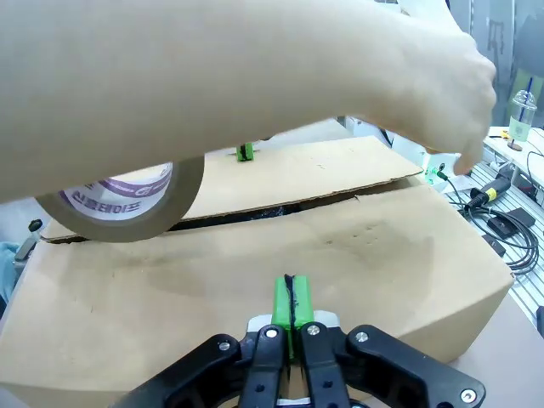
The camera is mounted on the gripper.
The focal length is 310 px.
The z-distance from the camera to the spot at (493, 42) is 2116 mm.
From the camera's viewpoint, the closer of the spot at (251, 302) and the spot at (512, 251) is the spot at (251, 302).
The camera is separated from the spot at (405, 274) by 175 mm.
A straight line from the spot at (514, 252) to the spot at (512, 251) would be 7 mm long.
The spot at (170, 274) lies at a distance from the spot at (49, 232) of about 135 mm.
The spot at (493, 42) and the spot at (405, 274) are 3320 mm apart.
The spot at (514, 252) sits 489 mm from the camera.
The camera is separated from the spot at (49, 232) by 221 mm.
